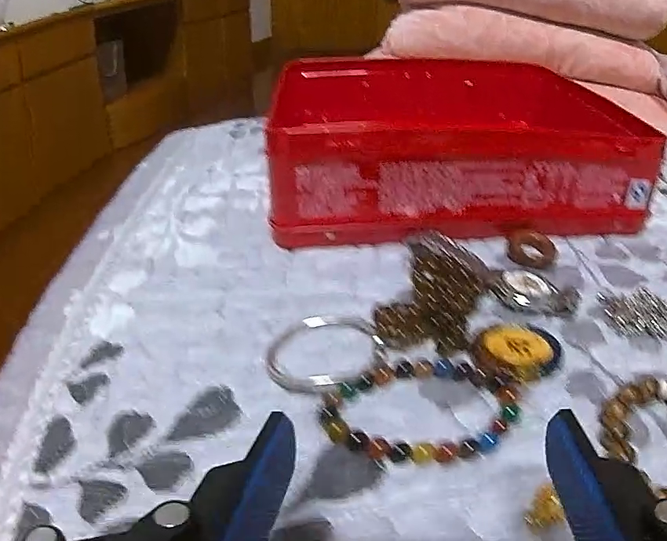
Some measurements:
Find the distance between the yellow pendant at x=515, y=347 and the camera. Round it.

18 centimeters

How far off is the yellow pendant at x=515, y=347 from the red tin box at x=461, y=150? Round it.

11 centimeters

Tell me how far it is between the surface at x=366, y=99 and the wooden sideboard at x=52, y=88. Round it.

146 centimeters

Next: the surface at x=592, y=324 or the wooden sideboard at x=52, y=88, which is closer to the camera?

the surface at x=592, y=324

please estimate depth for the red tin box at x=461, y=150
Round it.

24 centimeters

How far away does the watch at x=535, y=292 sit from the point where this was shot? Round it.

22 centimeters

Camera distance of the grey leaf-patterned bedspread at x=184, y=307? Round it.

23 centimeters

How far from the camera would you say the surface at x=56, y=78 is? Round it.

138 centimeters

